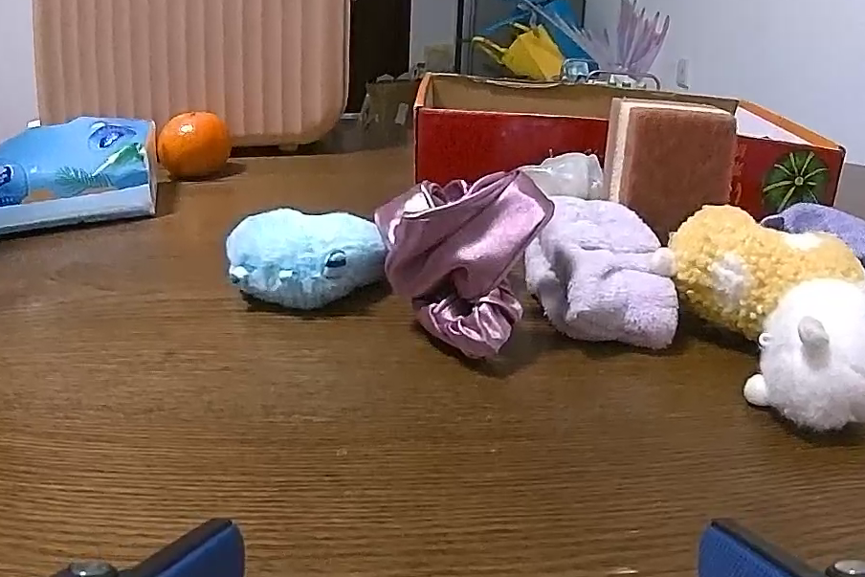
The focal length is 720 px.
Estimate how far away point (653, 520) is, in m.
0.226
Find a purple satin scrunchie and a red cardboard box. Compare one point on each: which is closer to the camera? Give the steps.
Purple satin scrunchie: at (454, 238), depth ≈ 29.4 cm
Red cardboard box: at (475, 126), depth ≈ 47.4 cm
Depths: 29.4 < 47.4
Closer: purple satin scrunchie
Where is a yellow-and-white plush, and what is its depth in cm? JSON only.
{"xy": [793, 291], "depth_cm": 28.8}
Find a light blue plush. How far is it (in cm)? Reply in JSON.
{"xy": [299, 260], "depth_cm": 33.0}
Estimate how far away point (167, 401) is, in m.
0.271
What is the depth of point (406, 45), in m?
4.613
